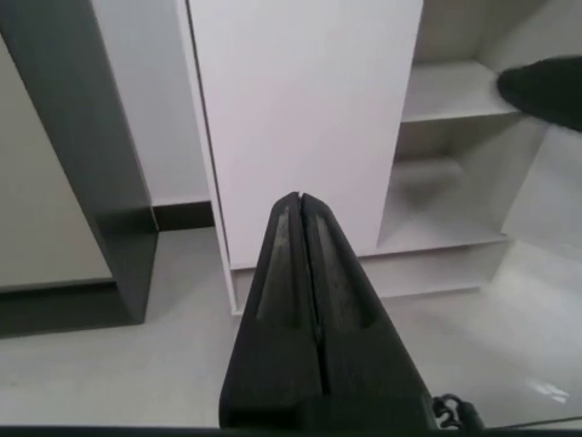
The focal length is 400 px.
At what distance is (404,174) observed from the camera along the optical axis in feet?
2.359

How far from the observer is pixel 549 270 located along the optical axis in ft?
2.380

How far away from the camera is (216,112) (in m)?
0.414

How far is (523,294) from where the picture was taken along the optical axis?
685 mm

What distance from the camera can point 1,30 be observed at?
0.334m

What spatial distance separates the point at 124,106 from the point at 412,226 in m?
0.505

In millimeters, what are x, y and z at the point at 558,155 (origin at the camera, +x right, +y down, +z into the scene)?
(331, -78, 508)

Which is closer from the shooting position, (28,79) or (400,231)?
(28,79)

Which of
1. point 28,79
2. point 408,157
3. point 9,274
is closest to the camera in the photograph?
point 28,79

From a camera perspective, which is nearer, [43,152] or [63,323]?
[43,152]

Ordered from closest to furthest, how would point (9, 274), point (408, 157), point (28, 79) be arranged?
1. point (28, 79)
2. point (9, 274)
3. point (408, 157)

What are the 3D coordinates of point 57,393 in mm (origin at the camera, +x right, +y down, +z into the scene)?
(-337, 253, 544)

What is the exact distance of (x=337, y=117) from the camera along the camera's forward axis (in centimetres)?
44.2

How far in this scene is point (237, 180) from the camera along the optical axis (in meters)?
0.472

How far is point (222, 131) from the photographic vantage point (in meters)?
0.429

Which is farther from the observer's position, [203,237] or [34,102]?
[203,237]

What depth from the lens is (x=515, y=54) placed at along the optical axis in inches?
22.04

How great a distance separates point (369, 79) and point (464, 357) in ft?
1.437

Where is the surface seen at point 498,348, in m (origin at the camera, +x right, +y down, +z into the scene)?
(0.316, 0.199, 0.615)

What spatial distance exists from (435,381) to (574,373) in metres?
0.203

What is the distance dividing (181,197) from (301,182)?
1.168 feet

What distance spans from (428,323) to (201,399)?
14.57 inches

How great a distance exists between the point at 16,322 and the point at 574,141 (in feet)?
2.725
